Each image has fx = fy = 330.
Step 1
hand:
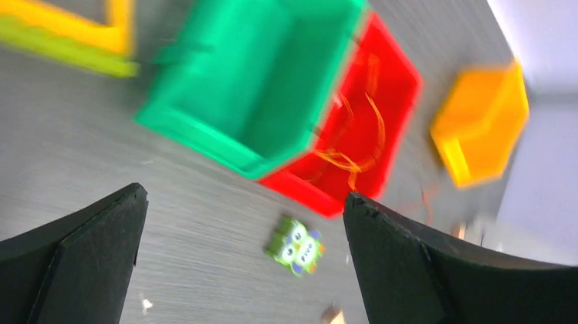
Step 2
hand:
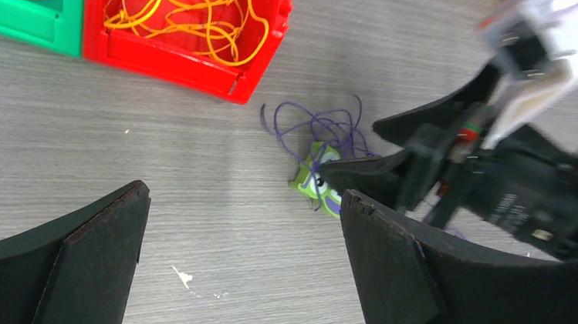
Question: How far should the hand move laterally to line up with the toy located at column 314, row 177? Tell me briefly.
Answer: Approximately 5.8 centimetres right.

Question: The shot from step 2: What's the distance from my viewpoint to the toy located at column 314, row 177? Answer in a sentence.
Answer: The toy located at column 314, row 177 sits about 29.0 centimetres away.

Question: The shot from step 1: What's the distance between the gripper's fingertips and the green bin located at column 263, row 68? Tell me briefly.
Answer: Something like 20.6 centimetres.

